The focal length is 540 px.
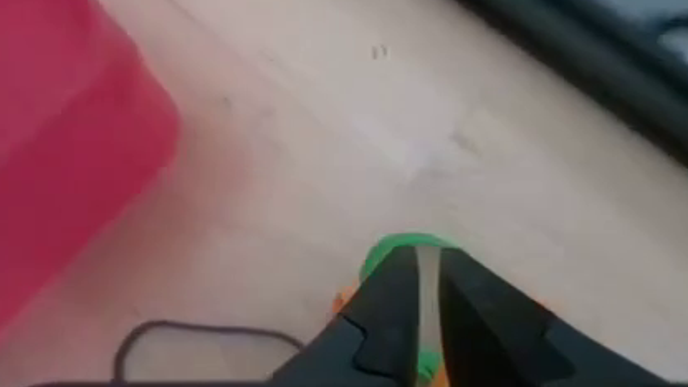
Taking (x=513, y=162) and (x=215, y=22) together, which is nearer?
(x=513, y=162)

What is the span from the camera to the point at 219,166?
0.602 ft

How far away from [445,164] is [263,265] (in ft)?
0.22

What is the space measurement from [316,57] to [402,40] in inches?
1.20

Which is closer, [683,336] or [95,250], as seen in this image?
[683,336]

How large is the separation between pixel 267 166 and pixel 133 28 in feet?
0.24

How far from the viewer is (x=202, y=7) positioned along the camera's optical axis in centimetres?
19.5

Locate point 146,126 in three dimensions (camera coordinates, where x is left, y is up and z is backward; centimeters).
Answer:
(6.6, 2.3, -18.3)

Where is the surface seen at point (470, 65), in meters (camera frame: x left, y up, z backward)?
(-0.043, 0.044, -0.180)

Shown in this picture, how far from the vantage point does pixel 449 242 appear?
0.555 feet

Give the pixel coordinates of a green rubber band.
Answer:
(381, 248)

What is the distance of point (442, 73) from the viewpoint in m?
0.18

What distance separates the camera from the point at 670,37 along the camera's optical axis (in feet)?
0.54

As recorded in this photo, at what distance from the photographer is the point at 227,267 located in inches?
6.95

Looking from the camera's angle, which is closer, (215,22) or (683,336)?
(683,336)

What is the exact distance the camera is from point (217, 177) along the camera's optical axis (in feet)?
0.60

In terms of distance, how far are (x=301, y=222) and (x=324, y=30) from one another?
6.8 cm

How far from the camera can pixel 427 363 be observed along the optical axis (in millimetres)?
161
